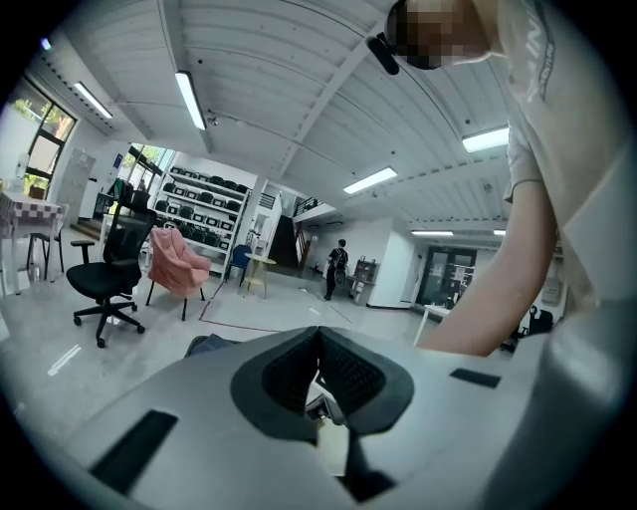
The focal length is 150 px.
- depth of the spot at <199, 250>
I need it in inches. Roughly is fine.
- 129 in, roughly.
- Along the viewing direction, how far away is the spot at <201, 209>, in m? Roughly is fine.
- 2.84 m, roughly.
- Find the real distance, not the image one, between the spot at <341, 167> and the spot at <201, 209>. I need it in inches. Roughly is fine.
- They're about 123 in apart.
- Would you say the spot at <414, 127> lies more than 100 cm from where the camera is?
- Yes
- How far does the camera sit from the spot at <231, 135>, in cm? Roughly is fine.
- Depth: 230 cm.
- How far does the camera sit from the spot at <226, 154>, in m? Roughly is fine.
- It's roughly 2.96 m from the lens.
